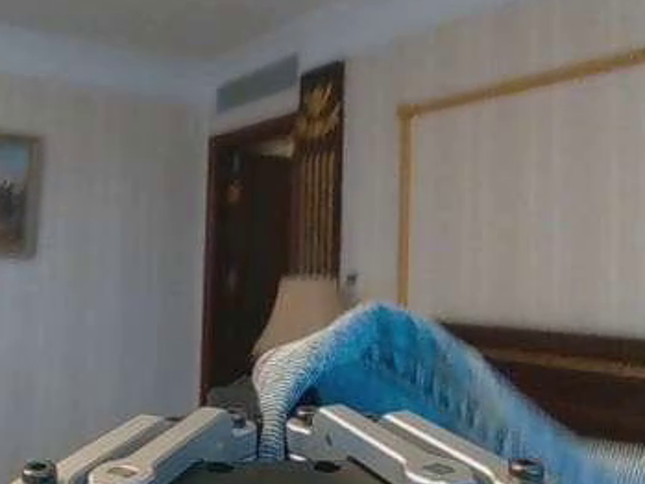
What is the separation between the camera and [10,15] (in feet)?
10.456

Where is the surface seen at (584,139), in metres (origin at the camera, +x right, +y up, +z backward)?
(0.760, 0.302, -2.256)

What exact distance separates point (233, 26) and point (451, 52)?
3.916 ft

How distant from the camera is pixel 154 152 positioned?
3.849 metres

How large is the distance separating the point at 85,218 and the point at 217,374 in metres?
1.080

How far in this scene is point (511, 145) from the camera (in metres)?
2.458

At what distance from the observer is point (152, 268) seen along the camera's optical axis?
3.825m

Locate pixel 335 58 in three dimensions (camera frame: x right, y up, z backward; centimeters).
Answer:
(5.0, 79.7, -318.1)

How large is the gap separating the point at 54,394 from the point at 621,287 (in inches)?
102.25

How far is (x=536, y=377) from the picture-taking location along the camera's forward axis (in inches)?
89.88

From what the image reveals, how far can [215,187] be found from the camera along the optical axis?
3.936 m

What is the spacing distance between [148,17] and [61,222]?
1097 millimetres

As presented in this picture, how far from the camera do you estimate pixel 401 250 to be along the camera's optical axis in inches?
110.56

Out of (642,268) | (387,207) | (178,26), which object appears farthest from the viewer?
(178,26)

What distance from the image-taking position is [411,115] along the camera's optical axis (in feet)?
9.214

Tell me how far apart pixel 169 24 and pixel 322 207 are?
1149 millimetres

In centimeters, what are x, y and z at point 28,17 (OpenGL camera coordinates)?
(-135.4, 104.1, -319.5)

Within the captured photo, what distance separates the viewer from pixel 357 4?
305.8cm

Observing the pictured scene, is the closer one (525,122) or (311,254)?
(525,122)

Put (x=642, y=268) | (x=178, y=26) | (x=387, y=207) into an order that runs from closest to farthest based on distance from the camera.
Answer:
(x=642, y=268) < (x=387, y=207) < (x=178, y=26)

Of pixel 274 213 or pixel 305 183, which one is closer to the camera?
pixel 305 183

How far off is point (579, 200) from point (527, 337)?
0.433 metres

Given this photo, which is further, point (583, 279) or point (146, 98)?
point (146, 98)
